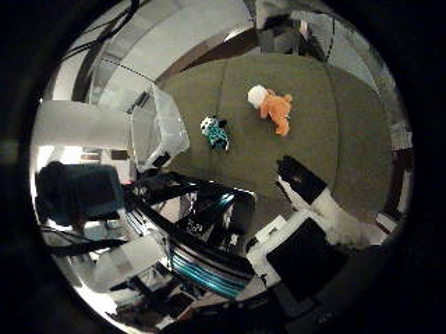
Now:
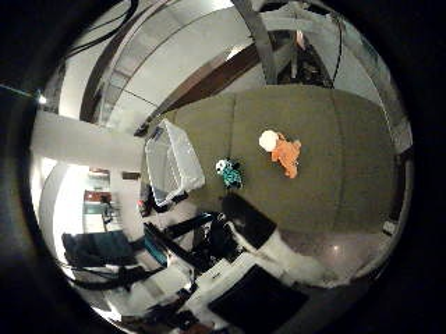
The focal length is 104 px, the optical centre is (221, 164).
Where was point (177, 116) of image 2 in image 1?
[167, 83]
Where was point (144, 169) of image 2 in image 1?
[130, 143]
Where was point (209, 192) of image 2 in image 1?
[194, 157]
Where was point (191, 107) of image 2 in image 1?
[181, 75]
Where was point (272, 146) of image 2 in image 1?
[261, 101]
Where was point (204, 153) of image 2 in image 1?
[190, 118]
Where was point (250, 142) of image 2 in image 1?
[239, 103]
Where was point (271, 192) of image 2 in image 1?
[260, 153]
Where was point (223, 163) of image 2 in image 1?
[209, 121]
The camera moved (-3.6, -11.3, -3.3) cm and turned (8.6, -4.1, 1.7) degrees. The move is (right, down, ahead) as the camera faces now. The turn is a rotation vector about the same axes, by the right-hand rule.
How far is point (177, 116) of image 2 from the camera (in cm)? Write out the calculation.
Match in image 1: (167, 83)
Lens distortion: too large to triangulate
Estimated depth ≈ 79.4 cm
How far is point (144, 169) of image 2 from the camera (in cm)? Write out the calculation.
Match in image 1: (130, 143)
Lens distortion: too large to triangulate
Estimated depth ≈ 104.5 cm
